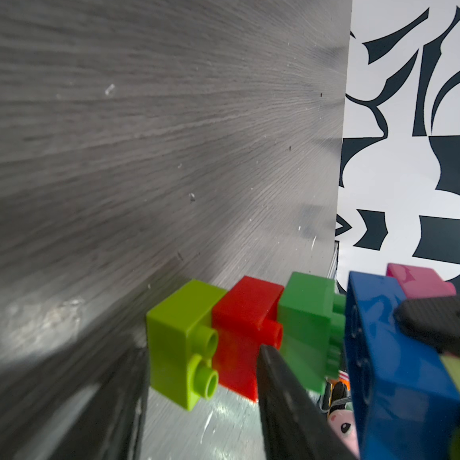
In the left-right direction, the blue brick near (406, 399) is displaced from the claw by 5.5 centimetres right.
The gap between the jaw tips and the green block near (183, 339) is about 1.4 centimetres.
